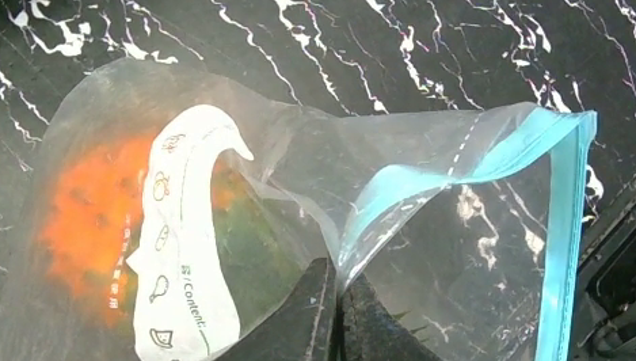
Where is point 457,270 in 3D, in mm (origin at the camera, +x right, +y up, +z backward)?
(82, -53, -340)

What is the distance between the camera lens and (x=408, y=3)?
44.1 centimetres

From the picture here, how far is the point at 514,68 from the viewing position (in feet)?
1.513

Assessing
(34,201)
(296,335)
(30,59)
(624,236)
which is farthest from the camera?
(624,236)

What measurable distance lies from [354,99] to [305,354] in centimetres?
33.2

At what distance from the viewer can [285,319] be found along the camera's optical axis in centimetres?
10.4

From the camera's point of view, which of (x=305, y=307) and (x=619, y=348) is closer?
(x=305, y=307)

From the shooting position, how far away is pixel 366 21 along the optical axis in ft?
1.397

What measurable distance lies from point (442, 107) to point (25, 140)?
27.4 centimetres

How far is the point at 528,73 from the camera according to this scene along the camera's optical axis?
465 millimetres

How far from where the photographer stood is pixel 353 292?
0.121m

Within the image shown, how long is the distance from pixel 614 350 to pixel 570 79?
0.219m

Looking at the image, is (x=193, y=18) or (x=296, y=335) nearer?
(x=296, y=335)

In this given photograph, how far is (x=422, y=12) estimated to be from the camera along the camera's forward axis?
444mm

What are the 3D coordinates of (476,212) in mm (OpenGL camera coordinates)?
(94, -19, -341)

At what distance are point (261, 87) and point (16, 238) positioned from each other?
0.169 meters

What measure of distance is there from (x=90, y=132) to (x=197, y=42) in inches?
3.79

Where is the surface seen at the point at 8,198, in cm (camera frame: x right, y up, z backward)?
(-16.8, -1.0, -32.6)

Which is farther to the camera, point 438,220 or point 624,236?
point 624,236

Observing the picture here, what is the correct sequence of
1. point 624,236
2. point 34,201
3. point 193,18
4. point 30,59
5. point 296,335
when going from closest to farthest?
point 296,335
point 34,201
point 30,59
point 193,18
point 624,236

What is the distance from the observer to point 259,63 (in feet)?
1.286

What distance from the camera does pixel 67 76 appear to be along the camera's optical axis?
351 millimetres
